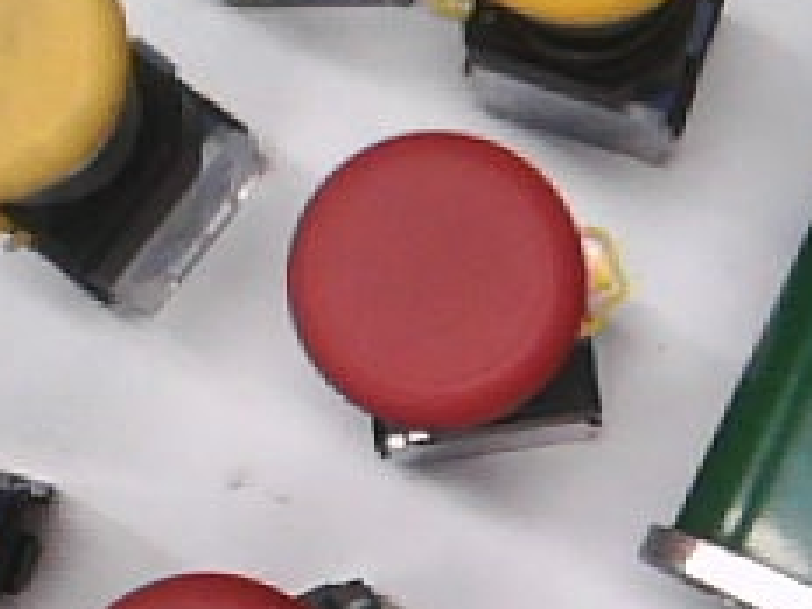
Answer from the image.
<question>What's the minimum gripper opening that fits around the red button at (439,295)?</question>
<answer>Close to 3.8 centimetres.</answer>
